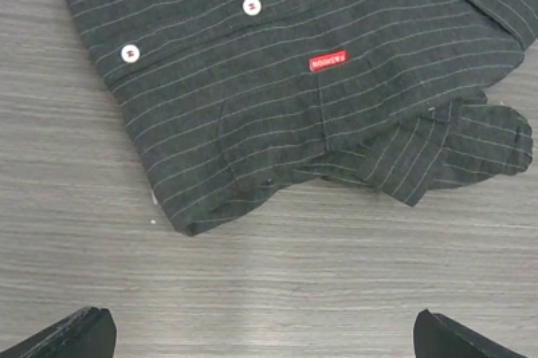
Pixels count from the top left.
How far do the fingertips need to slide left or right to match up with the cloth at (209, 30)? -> For the cloth at (209, 30): 3.7 cm to the left.
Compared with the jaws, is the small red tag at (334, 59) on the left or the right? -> Right, no doubt.
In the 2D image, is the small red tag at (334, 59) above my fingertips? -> Yes.
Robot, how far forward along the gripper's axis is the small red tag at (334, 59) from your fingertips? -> The small red tag at (334, 59): 23.4 cm.
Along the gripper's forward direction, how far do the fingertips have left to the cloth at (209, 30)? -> 25.2 cm or so.
